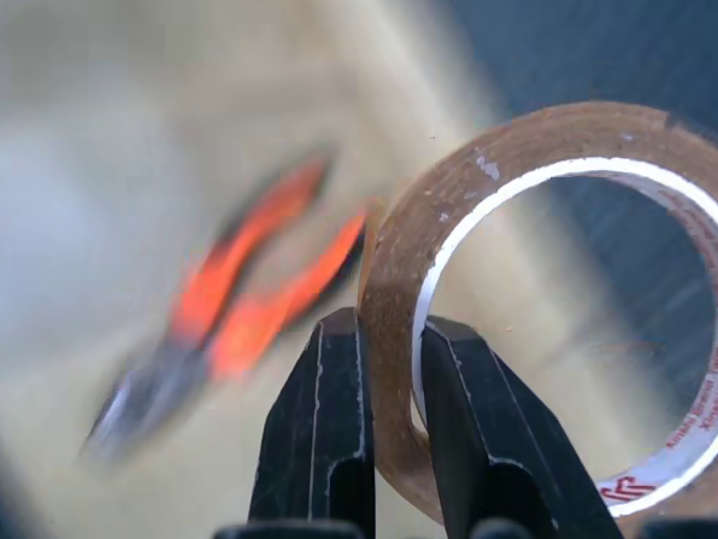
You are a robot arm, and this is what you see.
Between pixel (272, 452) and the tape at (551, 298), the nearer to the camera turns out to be pixel (272, 452).
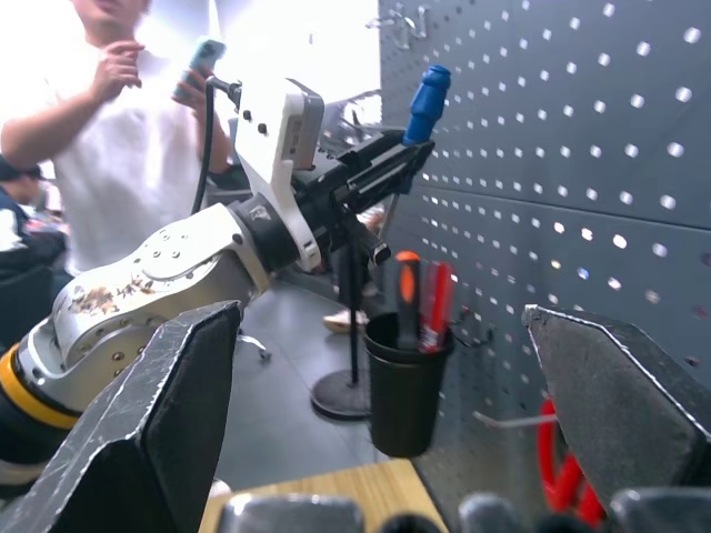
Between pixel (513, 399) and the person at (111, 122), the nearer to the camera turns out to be pixel (513, 399).
